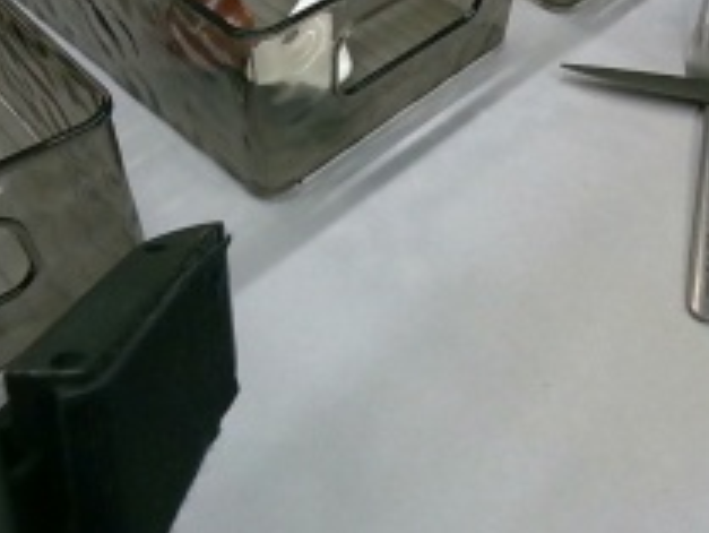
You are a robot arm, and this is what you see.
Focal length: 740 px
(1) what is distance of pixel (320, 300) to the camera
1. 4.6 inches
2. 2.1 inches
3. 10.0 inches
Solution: 3.
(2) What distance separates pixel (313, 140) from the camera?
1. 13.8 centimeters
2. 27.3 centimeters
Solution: 2.
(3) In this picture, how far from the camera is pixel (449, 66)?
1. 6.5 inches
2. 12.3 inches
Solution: 2.
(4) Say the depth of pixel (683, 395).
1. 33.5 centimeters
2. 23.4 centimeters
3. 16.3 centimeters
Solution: 2.
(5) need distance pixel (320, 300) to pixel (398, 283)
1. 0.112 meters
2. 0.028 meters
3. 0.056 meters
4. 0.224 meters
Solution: 2.
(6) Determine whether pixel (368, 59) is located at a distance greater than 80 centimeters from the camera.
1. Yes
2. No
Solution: 2.
